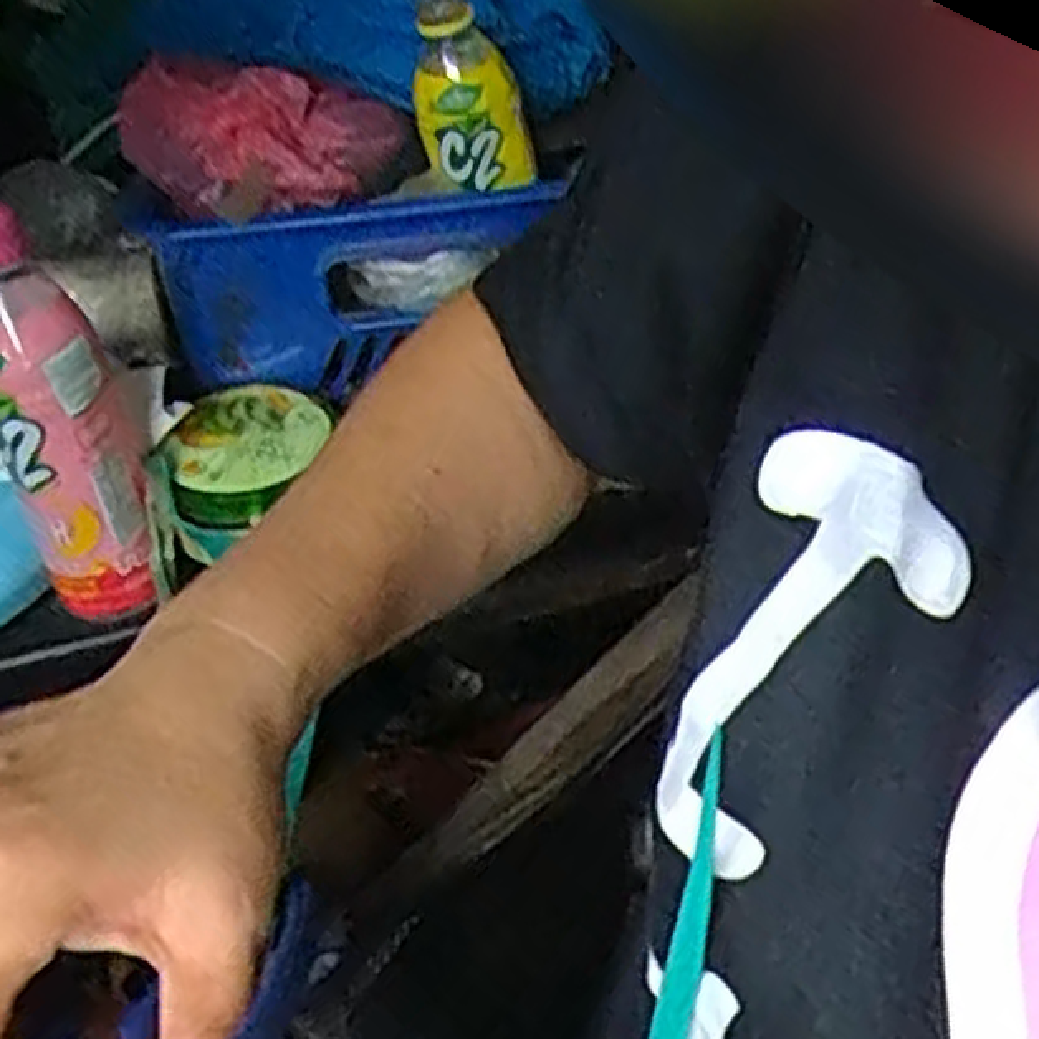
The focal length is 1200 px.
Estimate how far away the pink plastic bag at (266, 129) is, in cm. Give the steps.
Endpoints: (118, 125), (417, 159)
Real size ≈ 16.9 cm
Apparent size = √((417 − 118)² + (159 − 125)²) = 301 px
Distance = focal length × real size / apparent size = 1200 × 16.9 / 301 = 67.4 cm
